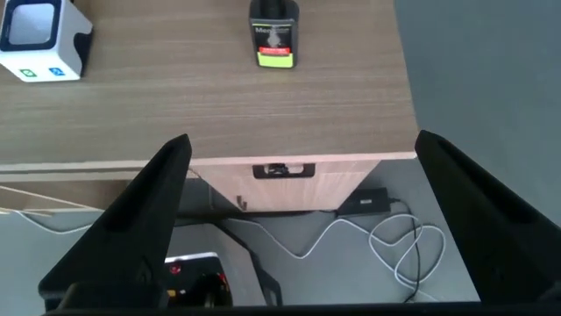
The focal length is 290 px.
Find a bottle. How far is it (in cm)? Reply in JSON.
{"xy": [273, 13], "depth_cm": 35.5}
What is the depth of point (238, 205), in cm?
85.6
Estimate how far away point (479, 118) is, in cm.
120.4
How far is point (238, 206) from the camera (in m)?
0.856
